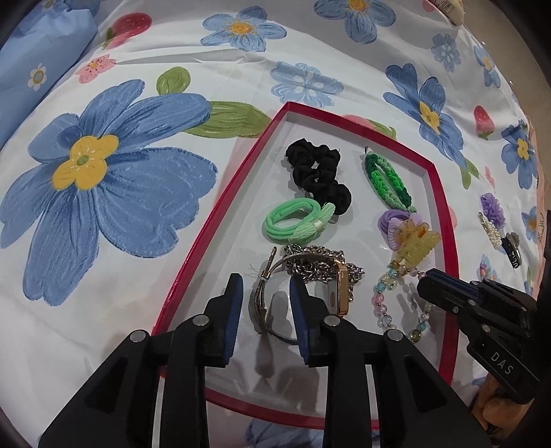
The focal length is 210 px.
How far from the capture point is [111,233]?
12.8 centimetres

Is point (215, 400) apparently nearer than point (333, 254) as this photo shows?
Yes

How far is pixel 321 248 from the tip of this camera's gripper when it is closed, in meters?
0.050

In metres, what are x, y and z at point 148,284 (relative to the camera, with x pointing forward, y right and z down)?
(0.120, -0.076, 0.037)

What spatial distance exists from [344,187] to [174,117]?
185mm

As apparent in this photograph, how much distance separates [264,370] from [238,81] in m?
0.322

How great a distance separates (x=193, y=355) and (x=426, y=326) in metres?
0.187

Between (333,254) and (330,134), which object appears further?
(330,134)

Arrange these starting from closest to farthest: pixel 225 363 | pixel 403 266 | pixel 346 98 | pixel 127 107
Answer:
pixel 225 363 → pixel 403 266 → pixel 127 107 → pixel 346 98

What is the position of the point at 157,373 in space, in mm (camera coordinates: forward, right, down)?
(60, -42, 58)

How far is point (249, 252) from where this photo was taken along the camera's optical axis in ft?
0.486

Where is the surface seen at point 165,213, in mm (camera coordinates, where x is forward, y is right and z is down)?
(146, -75, -10)

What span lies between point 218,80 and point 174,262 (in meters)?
0.243

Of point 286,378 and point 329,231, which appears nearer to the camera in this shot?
point 286,378

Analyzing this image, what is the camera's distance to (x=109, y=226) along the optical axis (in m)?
0.130

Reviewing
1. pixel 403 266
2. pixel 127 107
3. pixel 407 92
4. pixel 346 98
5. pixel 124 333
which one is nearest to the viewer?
pixel 124 333

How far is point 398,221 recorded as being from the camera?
0.168 meters

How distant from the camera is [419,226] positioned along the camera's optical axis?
0.465 feet

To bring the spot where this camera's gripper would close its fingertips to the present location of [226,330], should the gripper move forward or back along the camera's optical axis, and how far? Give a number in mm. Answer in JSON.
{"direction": "back", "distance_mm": 53}

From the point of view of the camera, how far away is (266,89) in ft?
0.831

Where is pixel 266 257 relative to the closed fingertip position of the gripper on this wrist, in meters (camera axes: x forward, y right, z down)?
(0.018, 0.001, -0.013)

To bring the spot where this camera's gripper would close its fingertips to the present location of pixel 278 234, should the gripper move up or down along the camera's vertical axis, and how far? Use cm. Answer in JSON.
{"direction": "up", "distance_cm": 2.9}

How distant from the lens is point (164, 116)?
187mm

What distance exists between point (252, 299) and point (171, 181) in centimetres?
11.1

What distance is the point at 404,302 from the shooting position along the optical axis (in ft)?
0.469

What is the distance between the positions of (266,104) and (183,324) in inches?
10.12

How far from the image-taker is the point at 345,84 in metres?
0.271
